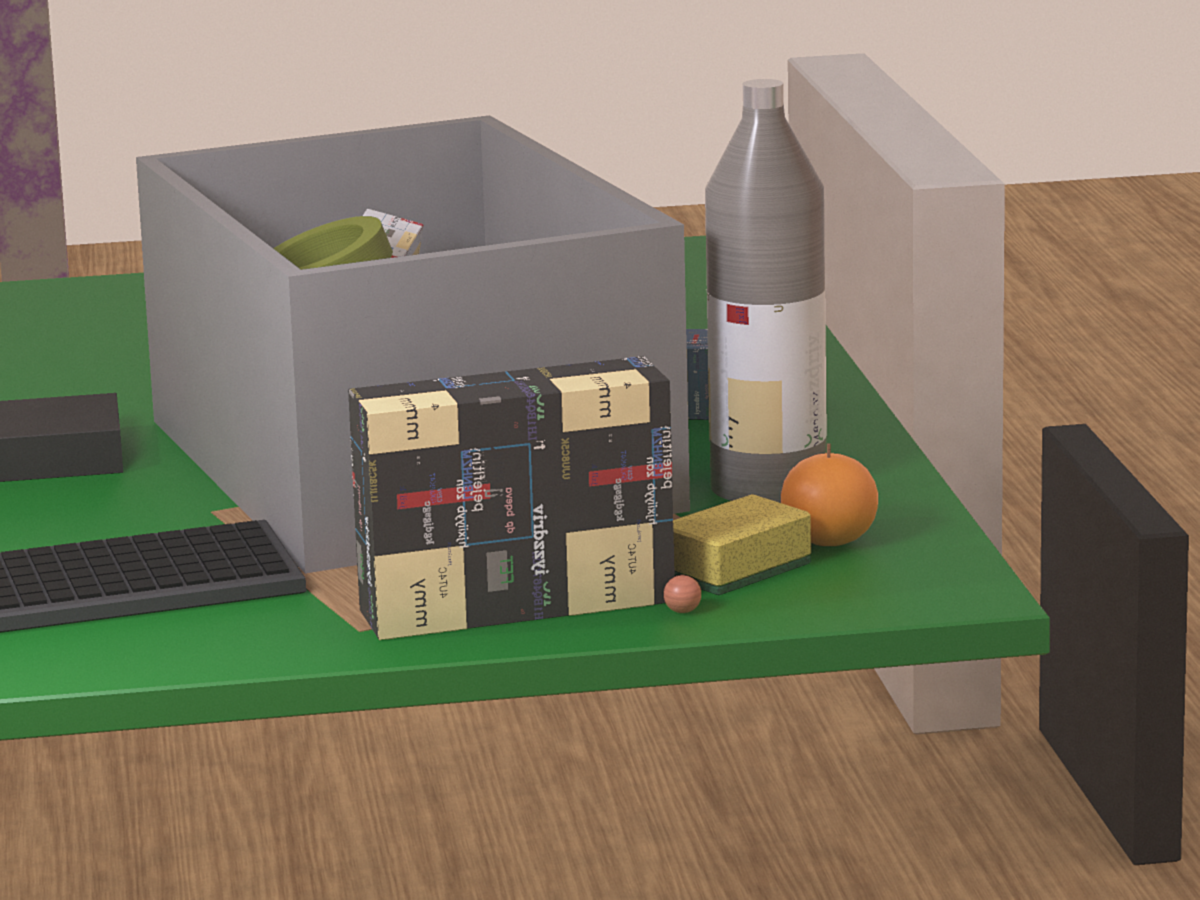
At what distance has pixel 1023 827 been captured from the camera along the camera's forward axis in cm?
443.2

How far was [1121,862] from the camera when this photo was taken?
170.42 inches

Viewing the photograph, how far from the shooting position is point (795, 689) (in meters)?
4.88

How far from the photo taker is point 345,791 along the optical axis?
459.3 centimetres

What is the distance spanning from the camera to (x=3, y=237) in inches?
214.93

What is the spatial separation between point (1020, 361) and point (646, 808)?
1972 mm

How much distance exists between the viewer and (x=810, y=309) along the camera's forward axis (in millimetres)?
2684

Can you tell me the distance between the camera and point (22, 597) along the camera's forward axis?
2521mm

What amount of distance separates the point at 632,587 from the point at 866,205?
2311mm

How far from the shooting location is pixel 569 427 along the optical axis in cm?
246.3

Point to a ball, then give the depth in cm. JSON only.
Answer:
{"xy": [682, 594], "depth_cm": 249.1}

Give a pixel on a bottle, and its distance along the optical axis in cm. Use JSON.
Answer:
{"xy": [764, 302], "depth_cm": 266.8}

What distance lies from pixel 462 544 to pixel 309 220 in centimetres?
55.6

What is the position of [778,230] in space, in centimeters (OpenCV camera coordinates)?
(13.0, -16.0, 265.2)

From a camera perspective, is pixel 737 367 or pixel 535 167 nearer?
pixel 737 367

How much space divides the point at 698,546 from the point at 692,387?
38.9cm

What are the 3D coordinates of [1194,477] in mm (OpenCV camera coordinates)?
(925, 43, 5662)

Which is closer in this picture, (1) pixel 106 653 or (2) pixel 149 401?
(1) pixel 106 653

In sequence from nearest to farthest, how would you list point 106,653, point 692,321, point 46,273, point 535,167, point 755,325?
point 106,653 < point 755,325 < point 535,167 < point 692,321 < point 46,273
